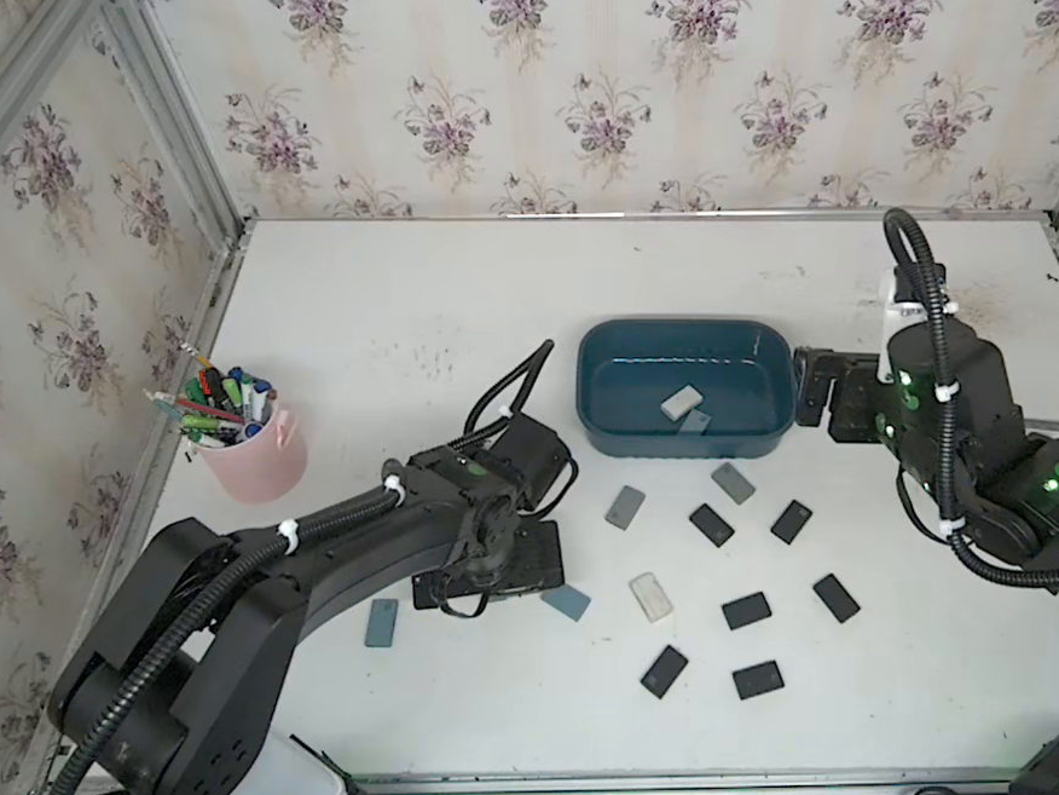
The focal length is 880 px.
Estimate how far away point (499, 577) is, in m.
0.774
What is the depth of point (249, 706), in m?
0.446
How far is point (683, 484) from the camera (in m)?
0.967
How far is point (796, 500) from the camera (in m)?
0.948
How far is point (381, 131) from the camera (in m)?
1.154
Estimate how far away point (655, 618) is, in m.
0.867
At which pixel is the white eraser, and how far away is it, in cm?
(646, 588), 88.5 cm
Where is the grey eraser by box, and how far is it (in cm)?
(731, 483), 96.4 cm
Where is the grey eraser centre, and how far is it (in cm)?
(625, 503), 94.8 cm
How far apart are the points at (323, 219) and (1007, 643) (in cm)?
99.0
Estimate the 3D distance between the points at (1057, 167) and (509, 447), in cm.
89.5
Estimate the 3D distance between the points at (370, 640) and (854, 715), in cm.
46.2
